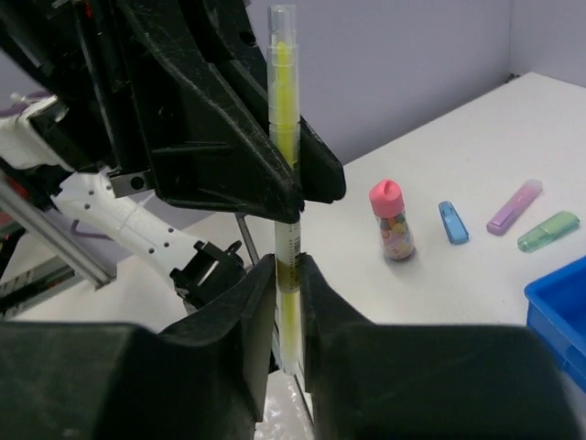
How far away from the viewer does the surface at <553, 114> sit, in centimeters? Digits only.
65.1
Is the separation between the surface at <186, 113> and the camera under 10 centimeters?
no
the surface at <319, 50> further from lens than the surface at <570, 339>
yes
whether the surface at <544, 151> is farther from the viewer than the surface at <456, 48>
no
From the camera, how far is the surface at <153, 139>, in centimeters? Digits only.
14.9
